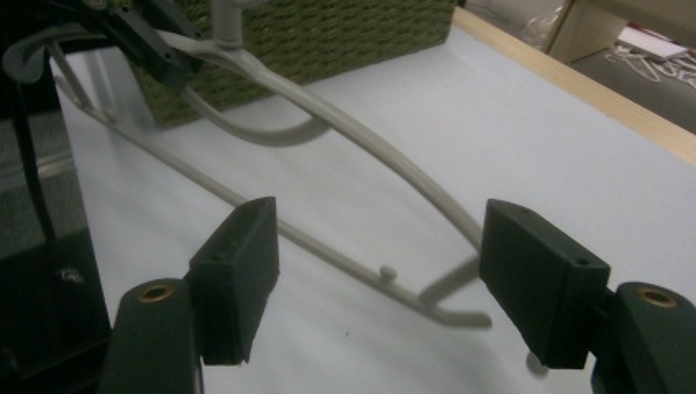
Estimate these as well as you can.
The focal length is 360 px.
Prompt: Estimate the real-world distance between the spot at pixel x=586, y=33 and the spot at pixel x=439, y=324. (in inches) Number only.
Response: 76.9

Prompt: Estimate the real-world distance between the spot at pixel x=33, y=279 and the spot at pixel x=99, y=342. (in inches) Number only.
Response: 3.7

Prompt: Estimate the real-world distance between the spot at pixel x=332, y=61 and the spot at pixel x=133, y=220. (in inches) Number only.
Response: 10.1

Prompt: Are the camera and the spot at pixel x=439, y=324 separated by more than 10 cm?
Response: Yes.

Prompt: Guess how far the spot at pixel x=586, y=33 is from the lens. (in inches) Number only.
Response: 64.6

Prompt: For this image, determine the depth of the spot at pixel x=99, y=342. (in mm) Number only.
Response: 280

